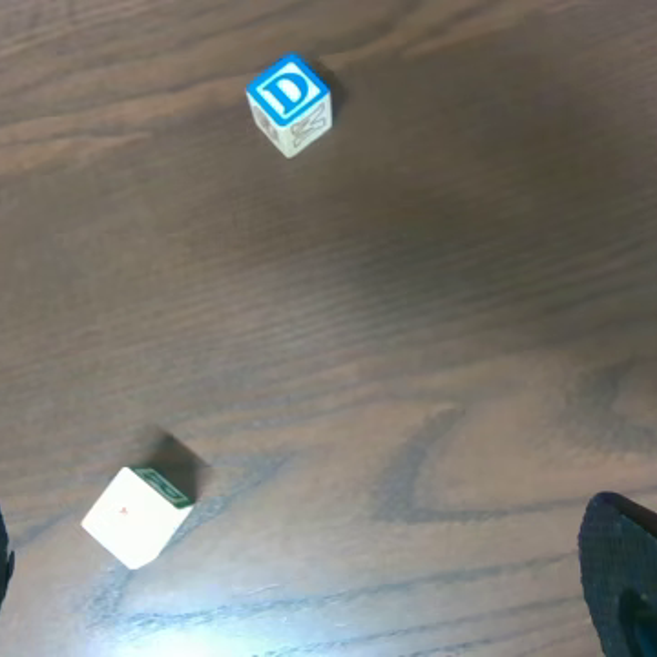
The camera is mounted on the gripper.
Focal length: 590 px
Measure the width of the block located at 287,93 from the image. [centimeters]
3.5 centimeters.
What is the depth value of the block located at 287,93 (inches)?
10.9 inches.
